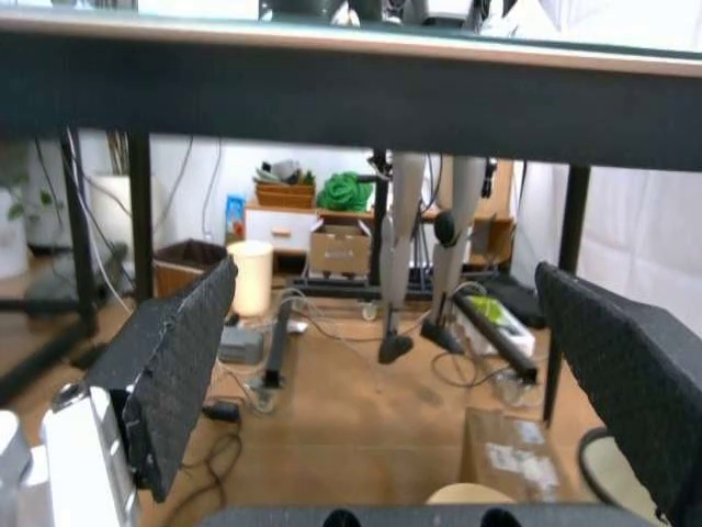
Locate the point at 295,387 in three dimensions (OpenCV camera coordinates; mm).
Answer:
(-219, 382, 1450)

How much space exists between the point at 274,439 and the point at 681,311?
1.531 m

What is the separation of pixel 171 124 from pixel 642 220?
6.053ft

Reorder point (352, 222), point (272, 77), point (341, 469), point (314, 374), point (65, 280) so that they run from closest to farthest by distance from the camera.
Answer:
point (272, 77), point (341, 469), point (314, 374), point (65, 280), point (352, 222)

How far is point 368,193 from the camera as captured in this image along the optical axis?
2447 mm

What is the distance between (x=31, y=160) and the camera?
2.242 meters

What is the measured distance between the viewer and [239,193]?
2.643m

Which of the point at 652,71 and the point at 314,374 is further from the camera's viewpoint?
the point at 314,374

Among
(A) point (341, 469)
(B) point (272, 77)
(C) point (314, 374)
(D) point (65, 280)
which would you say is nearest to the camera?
(B) point (272, 77)

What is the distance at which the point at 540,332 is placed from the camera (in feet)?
6.594

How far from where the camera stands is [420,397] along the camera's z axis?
57.15 inches

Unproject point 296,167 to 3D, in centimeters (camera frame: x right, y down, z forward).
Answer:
(-34.7, -47.0, 234.6)

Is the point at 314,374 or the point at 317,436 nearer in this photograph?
the point at 317,436

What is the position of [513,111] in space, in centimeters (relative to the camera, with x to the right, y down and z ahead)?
(9.2, -6.3, 19.7)

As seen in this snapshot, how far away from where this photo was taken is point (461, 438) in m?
1.252

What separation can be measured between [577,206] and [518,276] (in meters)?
1.651

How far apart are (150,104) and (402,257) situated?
1.030 m

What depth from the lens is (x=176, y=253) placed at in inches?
84.07

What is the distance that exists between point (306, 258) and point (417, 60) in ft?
7.327

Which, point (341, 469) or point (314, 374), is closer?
point (341, 469)

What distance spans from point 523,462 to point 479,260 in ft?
6.000

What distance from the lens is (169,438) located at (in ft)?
0.265

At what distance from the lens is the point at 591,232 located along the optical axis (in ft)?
5.672
